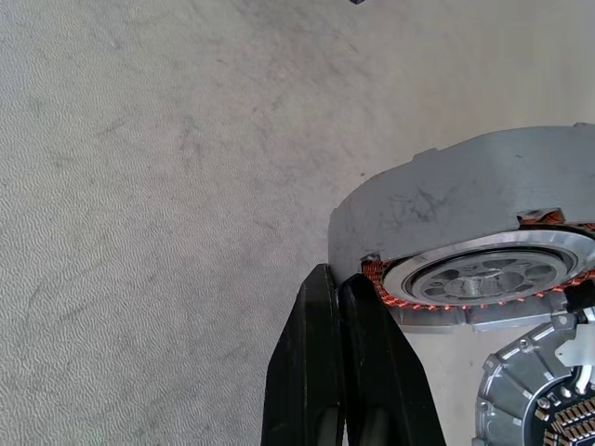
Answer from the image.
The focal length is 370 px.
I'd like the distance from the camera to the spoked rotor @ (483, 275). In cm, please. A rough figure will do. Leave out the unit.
10
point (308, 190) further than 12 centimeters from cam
yep
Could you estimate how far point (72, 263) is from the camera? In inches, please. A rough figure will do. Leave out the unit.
5
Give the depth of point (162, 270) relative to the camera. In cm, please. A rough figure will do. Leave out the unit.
13
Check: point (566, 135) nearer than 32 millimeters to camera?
nope
